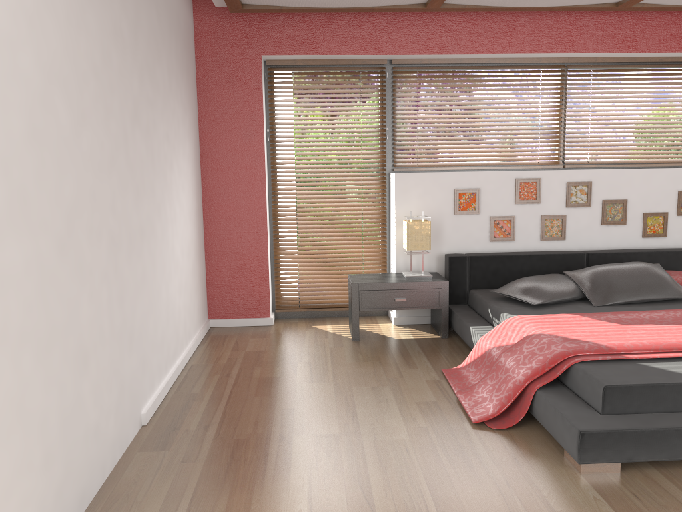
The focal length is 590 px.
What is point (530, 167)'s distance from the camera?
4876 millimetres

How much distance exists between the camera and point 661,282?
13.0 feet

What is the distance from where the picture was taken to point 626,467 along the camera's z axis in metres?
2.39

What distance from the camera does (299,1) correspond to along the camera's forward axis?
395cm

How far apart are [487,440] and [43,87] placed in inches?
88.4

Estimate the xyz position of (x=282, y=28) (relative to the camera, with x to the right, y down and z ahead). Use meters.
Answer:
(-0.44, -1.72, 4.47)

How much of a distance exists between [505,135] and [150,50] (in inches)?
116

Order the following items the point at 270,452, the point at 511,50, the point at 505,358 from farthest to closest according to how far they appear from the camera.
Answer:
the point at 511,50 > the point at 505,358 > the point at 270,452

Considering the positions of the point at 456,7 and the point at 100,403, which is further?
the point at 456,7

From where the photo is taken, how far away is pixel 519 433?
8.93 ft

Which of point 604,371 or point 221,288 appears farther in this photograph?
point 221,288

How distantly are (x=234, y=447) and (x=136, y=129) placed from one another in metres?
1.59

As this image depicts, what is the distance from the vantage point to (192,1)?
440cm

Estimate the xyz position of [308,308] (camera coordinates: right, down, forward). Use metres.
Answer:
(-0.27, 0.44, 4.97)

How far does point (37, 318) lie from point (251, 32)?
3.26 m

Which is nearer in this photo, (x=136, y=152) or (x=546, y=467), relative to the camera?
(x=546, y=467)

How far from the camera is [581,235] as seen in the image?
4.71 meters

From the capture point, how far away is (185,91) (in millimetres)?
4081

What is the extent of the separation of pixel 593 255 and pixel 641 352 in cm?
189

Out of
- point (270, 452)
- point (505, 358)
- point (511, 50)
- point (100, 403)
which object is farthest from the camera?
point (511, 50)

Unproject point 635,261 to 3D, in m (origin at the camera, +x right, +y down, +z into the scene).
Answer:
(2.27, 0.04, 4.56)

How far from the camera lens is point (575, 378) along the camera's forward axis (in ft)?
8.85

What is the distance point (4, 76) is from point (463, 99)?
3.77 meters
